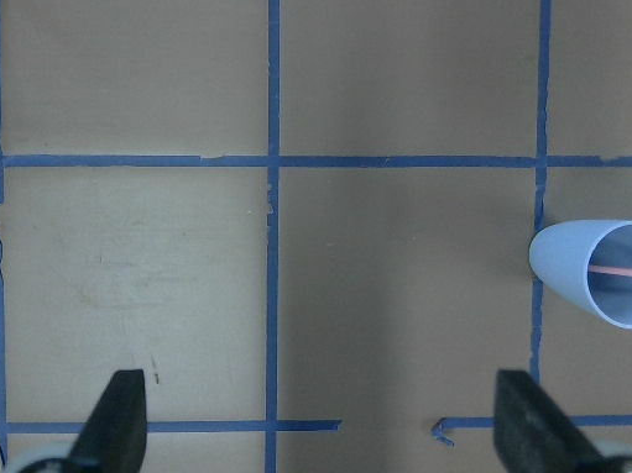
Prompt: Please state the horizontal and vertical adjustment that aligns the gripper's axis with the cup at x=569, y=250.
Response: right: 21.2 cm / down: 2.8 cm

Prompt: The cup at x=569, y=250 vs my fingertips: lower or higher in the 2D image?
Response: higher

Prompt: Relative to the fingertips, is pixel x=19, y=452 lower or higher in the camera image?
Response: lower

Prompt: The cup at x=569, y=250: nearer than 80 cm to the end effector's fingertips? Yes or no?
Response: yes

